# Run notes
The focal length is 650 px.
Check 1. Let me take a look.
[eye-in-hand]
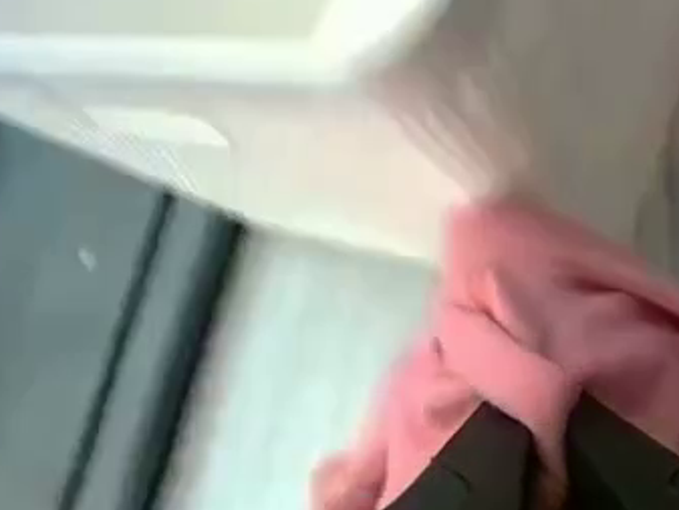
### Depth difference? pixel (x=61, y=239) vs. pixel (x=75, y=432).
Approx. 1.2 ft.

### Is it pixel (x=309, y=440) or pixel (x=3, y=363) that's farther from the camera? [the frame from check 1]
Pixel (x=3, y=363).

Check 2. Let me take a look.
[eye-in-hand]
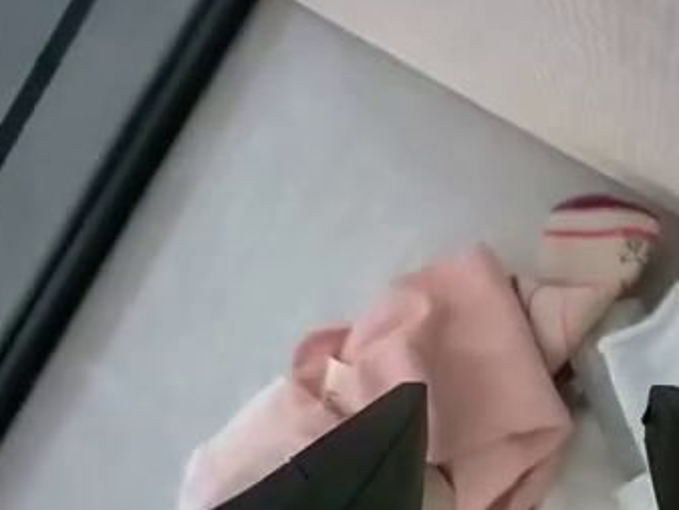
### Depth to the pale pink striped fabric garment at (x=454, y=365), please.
Approx. 0.7 ft.

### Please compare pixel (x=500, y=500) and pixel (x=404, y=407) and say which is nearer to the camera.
Pixel (x=404, y=407).

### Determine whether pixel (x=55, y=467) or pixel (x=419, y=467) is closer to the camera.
Pixel (x=419, y=467).

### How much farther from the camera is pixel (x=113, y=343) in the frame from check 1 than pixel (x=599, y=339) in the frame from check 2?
5.7 ft.

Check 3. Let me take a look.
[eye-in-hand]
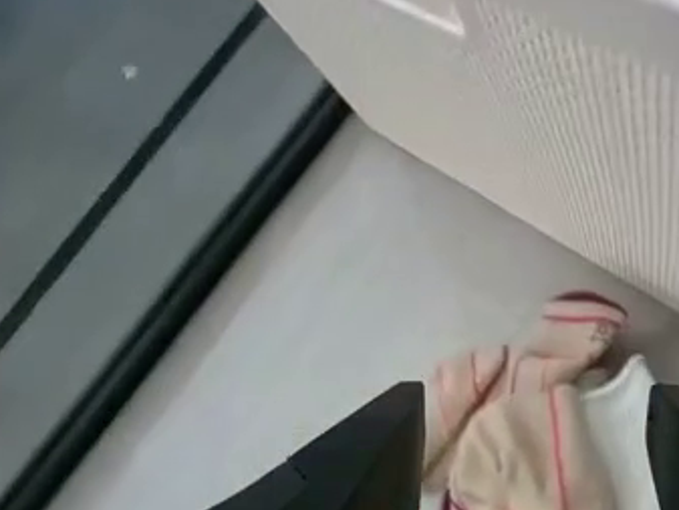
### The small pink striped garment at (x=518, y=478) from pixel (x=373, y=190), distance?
Approx. 0.7 ft.

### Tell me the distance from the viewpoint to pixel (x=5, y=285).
Approx. 6.4 ft.

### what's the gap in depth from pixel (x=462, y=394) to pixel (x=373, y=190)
Approx. 0.4 ft.

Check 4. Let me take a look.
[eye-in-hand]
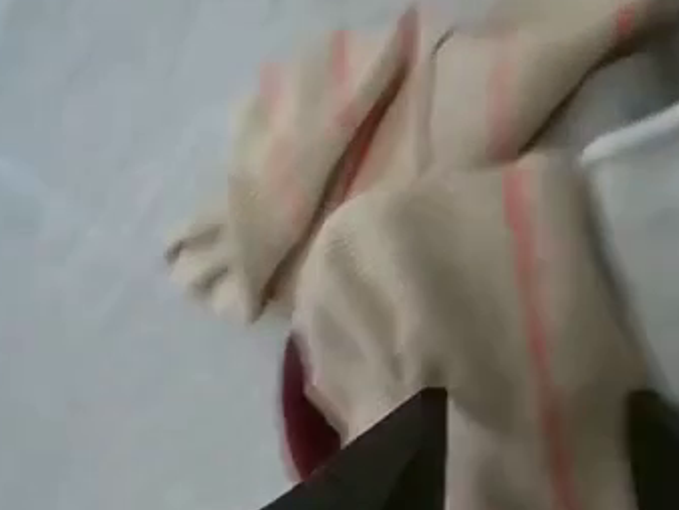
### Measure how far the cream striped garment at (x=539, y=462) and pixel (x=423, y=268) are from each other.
Approx. 0.1 ft.

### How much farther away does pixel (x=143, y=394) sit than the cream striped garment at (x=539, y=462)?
Approx. 0.3 ft.

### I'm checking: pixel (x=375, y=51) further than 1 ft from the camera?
No.

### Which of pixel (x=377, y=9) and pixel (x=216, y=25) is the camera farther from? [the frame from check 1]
Pixel (x=216, y=25).

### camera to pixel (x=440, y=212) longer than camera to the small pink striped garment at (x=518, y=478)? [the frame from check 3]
Yes.

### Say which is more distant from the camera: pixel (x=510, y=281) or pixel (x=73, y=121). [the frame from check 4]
Pixel (x=73, y=121).

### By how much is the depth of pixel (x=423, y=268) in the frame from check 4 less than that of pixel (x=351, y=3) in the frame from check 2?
0.6 ft.

